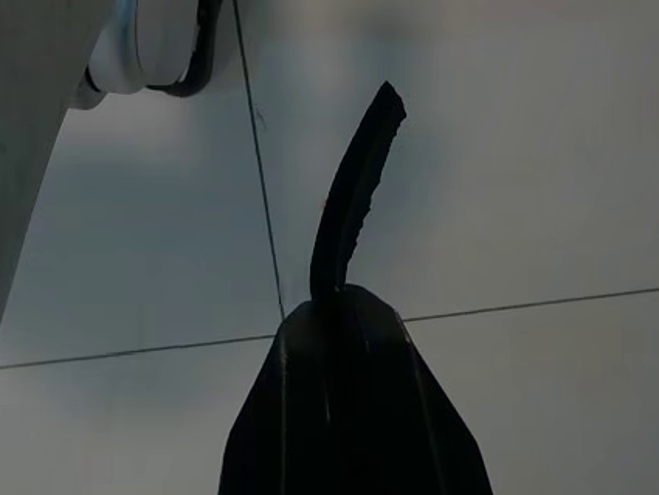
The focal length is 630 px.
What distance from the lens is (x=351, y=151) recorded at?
97 millimetres

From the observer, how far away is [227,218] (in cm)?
61.7

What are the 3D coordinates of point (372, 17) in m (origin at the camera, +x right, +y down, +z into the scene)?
(0.038, -0.203, 0.553)

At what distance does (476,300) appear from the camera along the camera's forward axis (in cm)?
67.8

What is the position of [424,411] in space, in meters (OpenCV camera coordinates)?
(0.011, 0.019, 0.076)

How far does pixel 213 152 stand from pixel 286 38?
0.415ft

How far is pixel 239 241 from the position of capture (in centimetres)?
62.4

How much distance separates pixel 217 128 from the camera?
22.95 inches

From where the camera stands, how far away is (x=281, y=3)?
1.781 feet

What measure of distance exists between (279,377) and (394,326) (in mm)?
18

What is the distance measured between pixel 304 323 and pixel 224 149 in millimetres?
518

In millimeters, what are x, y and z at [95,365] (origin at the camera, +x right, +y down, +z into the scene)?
(-252, 127, 663)

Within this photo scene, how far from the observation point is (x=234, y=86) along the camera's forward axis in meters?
0.570

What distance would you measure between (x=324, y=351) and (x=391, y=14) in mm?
520

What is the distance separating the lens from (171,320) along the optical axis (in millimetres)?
654

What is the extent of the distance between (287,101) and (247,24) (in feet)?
0.255

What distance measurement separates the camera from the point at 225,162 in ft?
1.953
